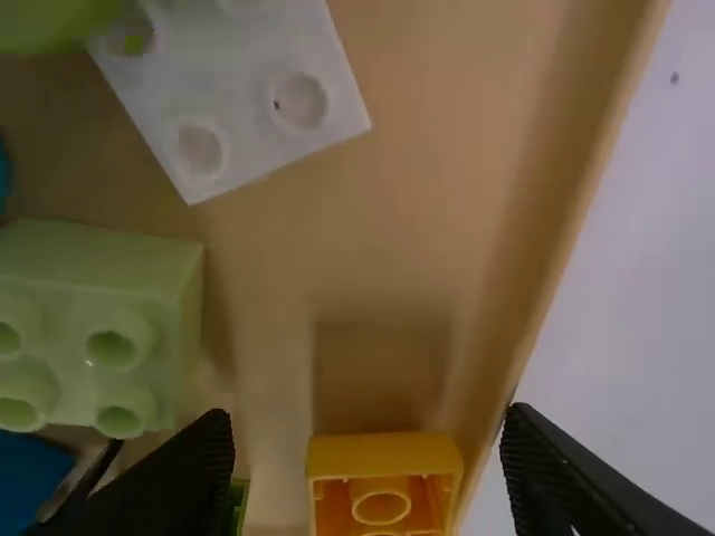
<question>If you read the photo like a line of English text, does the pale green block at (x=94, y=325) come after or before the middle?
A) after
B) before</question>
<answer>B)</answer>
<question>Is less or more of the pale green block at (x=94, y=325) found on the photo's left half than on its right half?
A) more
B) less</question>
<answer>A)</answer>
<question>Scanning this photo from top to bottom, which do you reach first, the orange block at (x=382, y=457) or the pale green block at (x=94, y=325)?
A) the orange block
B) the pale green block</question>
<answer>B)</answer>
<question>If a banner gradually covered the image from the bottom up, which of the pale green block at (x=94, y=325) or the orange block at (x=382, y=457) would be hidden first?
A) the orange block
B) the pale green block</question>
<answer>A)</answer>
